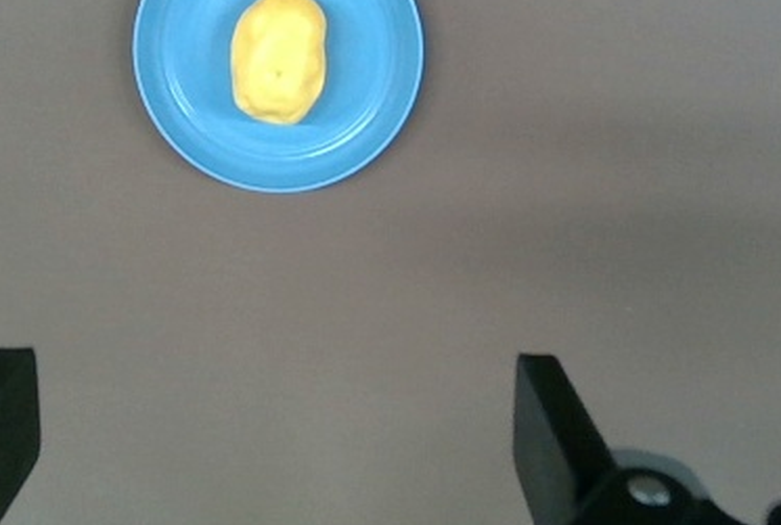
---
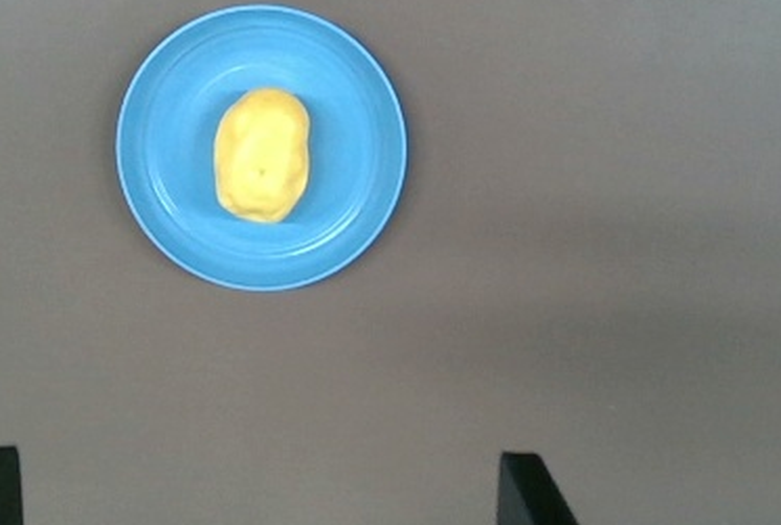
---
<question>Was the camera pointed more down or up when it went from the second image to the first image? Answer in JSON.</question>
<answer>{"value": "down"}</answer>
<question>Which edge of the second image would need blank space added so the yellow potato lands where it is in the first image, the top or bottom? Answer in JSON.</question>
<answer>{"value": "bottom"}</answer>
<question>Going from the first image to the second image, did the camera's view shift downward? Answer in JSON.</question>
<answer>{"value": "no"}</answer>
